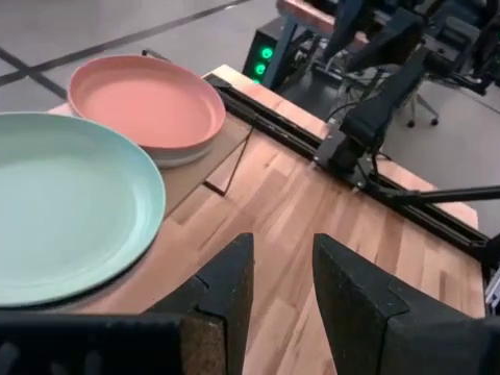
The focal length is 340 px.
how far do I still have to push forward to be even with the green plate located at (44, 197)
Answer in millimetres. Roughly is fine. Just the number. 178
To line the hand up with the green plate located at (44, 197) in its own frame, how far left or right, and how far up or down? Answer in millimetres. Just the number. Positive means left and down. 198, 51
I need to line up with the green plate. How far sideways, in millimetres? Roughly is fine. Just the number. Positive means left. 198
